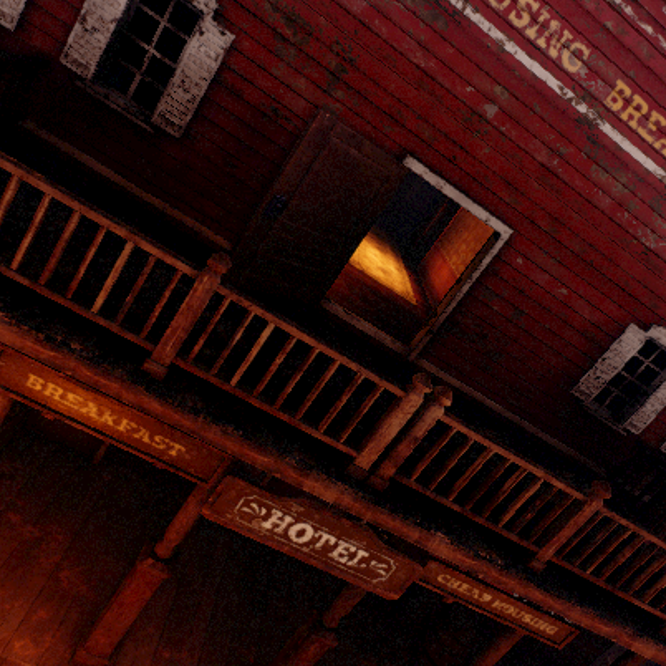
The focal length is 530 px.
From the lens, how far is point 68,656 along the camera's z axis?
6.29 metres

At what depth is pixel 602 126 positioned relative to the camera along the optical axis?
6.31m

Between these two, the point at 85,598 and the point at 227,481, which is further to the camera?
the point at 85,598

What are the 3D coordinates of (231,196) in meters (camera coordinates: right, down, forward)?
(-1.26, -1.77, 6.89)

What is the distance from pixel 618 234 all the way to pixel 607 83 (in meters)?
1.98

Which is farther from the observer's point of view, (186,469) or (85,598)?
(85,598)

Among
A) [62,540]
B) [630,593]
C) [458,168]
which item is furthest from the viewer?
[62,540]

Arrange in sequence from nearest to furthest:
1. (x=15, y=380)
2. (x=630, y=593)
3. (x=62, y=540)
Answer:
(x=15, y=380), (x=630, y=593), (x=62, y=540)

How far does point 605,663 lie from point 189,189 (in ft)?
42.3

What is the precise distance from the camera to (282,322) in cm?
417

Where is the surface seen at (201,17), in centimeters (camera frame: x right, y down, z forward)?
(-147, -361, 608)

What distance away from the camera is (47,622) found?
21.1 feet

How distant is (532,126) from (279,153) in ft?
10.5

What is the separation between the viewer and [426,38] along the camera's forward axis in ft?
19.8

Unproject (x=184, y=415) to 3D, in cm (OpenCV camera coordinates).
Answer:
(-114, 63, 437)

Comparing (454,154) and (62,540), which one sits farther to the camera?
(62,540)

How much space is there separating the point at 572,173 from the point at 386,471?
4652 mm

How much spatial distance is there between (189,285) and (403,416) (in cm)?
285

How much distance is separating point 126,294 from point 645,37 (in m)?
6.55

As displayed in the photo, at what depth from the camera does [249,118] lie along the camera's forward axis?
6.48 m

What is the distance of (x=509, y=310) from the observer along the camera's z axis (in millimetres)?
7397

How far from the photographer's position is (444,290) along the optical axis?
1099cm

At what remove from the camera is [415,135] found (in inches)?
255
